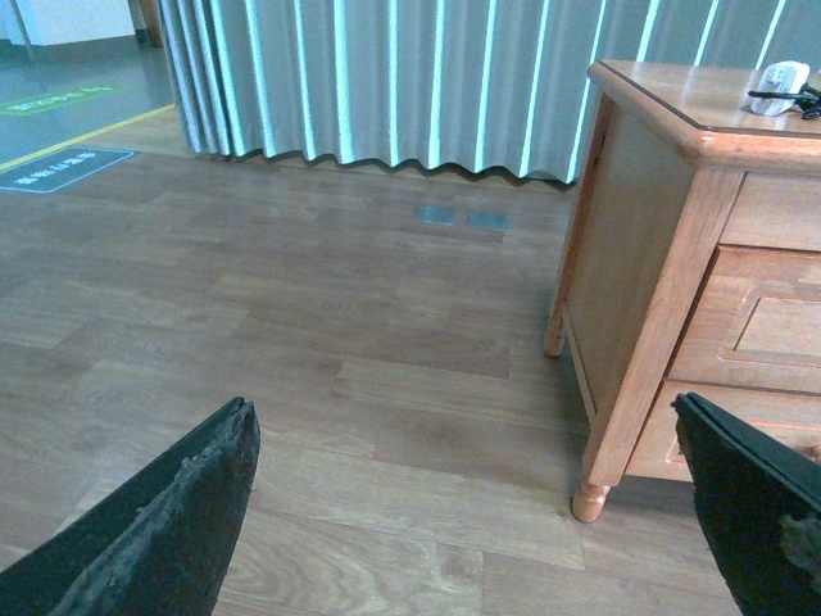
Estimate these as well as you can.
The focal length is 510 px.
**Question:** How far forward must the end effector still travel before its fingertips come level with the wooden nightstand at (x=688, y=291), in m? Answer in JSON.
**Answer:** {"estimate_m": 0.330}

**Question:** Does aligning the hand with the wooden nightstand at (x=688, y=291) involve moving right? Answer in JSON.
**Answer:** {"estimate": true}

